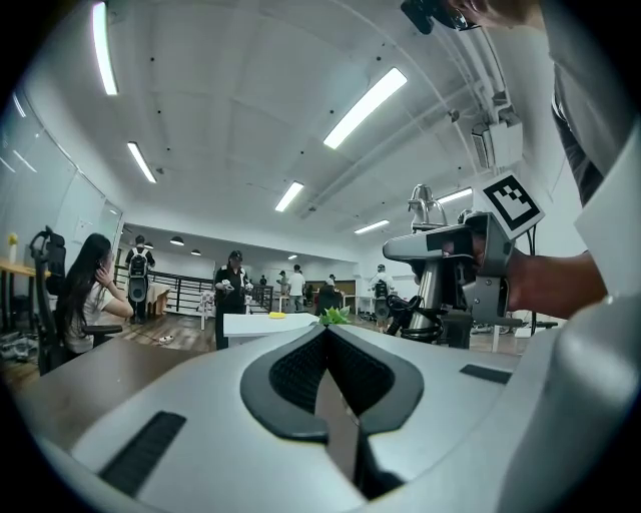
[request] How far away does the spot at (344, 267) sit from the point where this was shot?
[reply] 6.00 m
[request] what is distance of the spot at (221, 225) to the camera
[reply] 3.63 m
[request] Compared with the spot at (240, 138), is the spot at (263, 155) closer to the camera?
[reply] No
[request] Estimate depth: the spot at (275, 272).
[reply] 5.25 m
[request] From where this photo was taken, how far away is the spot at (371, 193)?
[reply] 3.57 m
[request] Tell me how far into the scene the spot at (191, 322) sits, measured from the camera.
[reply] 2.53 m
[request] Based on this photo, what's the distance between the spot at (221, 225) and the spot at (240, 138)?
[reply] 2.32 m
